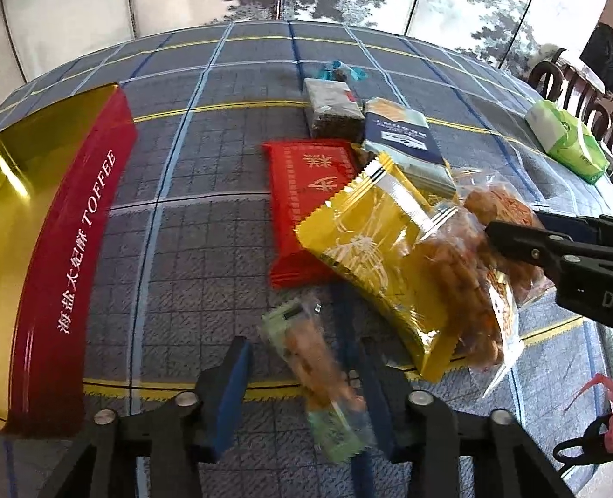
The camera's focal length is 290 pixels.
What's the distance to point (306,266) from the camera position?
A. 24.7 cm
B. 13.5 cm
B
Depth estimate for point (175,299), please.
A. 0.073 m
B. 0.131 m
B
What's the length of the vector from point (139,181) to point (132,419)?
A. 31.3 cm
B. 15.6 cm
B
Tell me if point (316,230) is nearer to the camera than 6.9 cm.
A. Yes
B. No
B
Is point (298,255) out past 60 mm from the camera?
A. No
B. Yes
B
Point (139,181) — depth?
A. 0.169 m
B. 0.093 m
A
